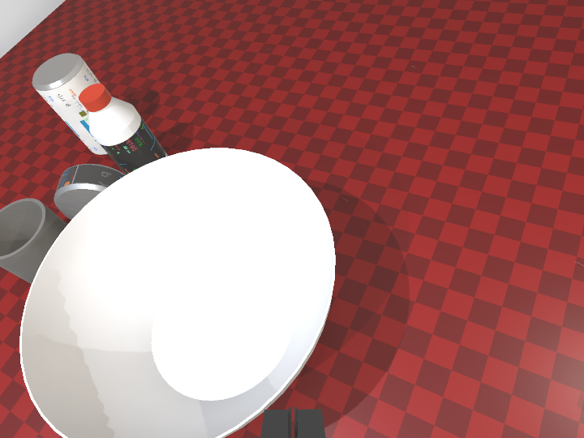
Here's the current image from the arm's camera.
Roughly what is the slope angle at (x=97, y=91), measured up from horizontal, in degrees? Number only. 1
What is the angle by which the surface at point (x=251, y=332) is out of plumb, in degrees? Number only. 90
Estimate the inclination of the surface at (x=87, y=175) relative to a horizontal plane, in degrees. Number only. 19
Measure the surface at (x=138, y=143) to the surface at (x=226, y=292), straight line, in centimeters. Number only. 20.6
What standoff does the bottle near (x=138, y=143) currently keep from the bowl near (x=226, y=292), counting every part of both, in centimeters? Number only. 9.5
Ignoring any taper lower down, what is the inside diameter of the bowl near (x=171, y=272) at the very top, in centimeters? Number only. 25.1
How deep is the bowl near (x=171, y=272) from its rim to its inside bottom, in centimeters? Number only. 10.6
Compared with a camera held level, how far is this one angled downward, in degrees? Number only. 54
